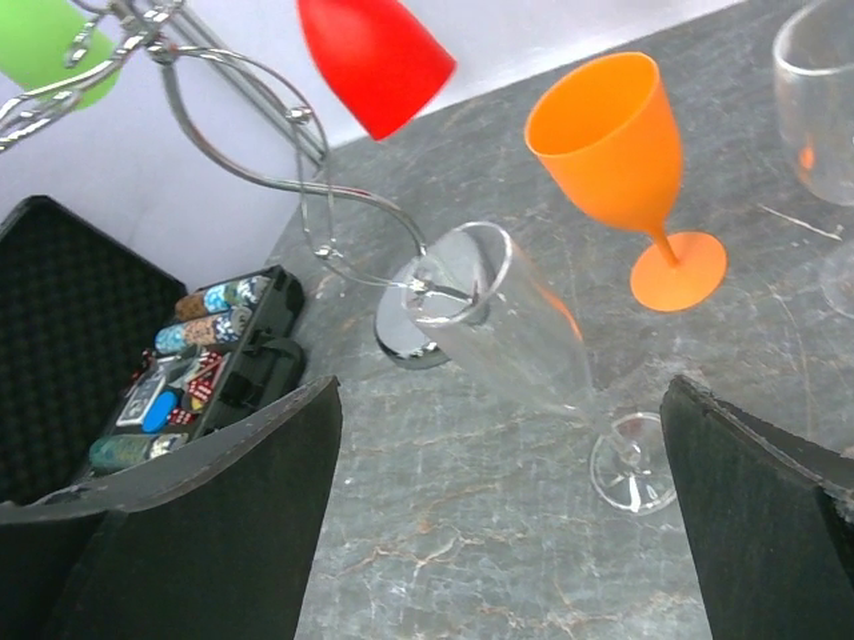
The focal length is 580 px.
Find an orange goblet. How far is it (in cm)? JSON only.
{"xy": [617, 159], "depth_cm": 31.7}
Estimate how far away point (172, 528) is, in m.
0.07
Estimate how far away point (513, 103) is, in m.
0.73
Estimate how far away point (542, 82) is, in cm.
71.6
